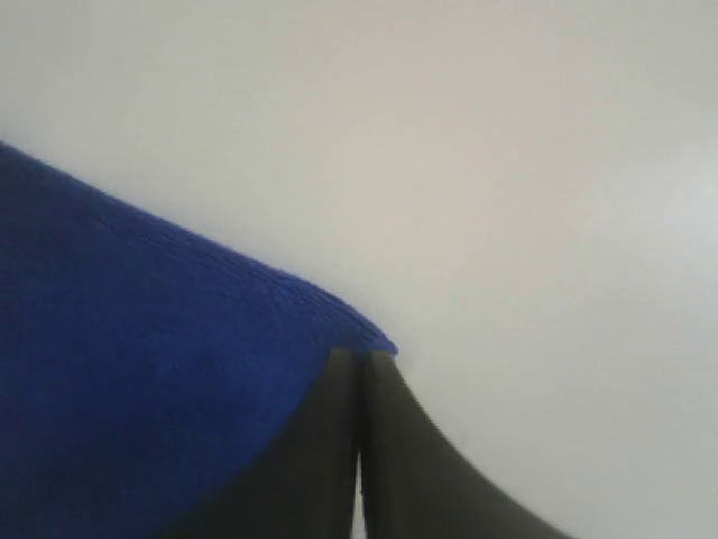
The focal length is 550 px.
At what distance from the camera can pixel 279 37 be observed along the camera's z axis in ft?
0.56

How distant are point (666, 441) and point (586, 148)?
0.287ft

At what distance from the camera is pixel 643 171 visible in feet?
0.55

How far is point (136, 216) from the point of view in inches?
5.90

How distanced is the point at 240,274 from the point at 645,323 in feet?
0.38

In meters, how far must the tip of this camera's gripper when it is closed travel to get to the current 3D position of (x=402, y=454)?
0.04

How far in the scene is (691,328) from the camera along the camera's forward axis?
163 mm

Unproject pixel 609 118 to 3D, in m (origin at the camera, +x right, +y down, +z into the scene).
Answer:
(0.077, -0.038, 0.170)

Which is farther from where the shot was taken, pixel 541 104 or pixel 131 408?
pixel 541 104

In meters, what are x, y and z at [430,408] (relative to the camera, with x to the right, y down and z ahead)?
(0.021, 0.047, 0.157)

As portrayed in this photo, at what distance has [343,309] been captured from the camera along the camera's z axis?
152mm

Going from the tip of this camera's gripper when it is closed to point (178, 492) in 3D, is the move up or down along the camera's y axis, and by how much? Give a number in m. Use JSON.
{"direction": "down", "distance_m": 0.031}

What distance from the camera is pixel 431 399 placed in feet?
0.52

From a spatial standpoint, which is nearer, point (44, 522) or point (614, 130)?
point (44, 522)

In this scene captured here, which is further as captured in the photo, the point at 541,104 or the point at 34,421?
the point at 541,104

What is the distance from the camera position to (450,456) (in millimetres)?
78

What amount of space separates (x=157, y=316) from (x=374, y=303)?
0.06m

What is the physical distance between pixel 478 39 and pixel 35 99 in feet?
0.44

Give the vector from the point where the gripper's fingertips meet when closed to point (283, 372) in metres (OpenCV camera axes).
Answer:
(-0.019, 0.002, 0.026)

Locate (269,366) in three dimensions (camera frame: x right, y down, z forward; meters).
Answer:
(-0.023, 0.033, 0.146)

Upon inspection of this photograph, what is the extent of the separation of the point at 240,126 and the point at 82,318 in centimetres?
6.9

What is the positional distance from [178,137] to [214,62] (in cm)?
2.6

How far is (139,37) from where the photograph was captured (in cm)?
16.8

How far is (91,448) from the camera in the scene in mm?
142

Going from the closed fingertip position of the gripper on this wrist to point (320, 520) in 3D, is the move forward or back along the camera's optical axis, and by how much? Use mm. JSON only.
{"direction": "back", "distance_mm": 60}
